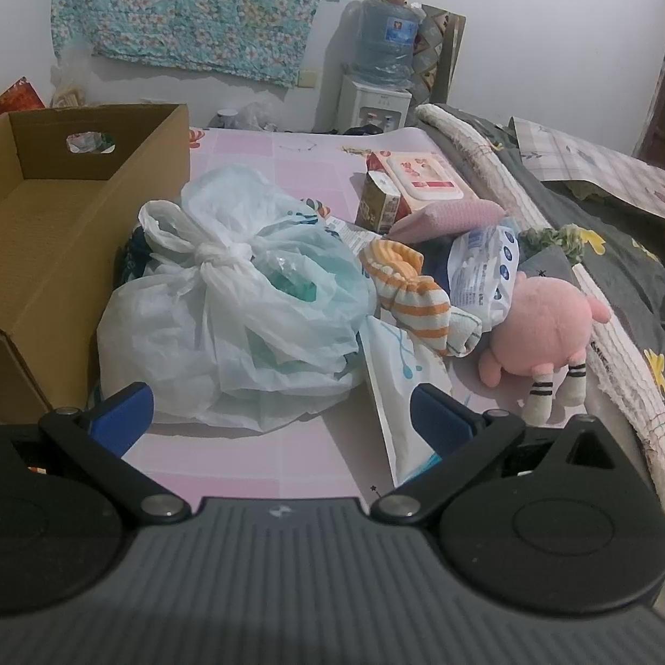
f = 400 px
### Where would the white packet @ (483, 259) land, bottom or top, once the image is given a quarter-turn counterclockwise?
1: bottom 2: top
2

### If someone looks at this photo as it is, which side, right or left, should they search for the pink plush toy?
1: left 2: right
2

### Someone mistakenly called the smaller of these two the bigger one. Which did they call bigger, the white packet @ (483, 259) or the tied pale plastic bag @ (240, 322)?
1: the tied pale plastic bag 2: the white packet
2

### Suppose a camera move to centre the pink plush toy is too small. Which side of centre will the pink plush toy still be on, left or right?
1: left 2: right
2

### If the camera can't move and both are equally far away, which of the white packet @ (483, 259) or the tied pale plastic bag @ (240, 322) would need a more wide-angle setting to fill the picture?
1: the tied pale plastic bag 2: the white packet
1

